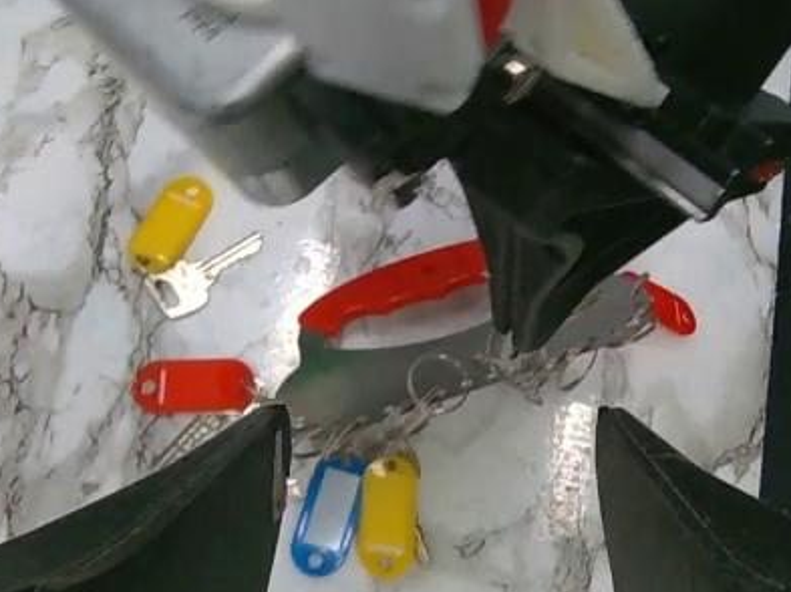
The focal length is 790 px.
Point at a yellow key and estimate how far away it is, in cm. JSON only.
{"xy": [162, 238], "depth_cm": 33.3}
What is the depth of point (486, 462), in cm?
33.4
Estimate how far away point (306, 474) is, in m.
0.318
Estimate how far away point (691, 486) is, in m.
0.104
